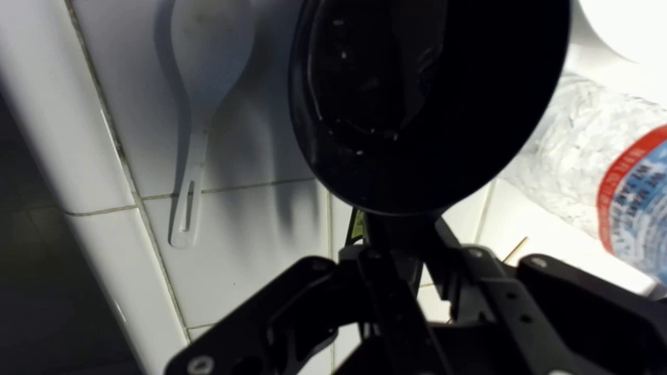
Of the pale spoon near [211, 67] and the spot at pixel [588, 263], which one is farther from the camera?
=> The spot at pixel [588, 263]
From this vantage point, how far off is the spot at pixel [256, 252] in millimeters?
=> 243 millimeters
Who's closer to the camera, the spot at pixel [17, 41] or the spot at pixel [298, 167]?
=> The spot at pixel [17, 41]
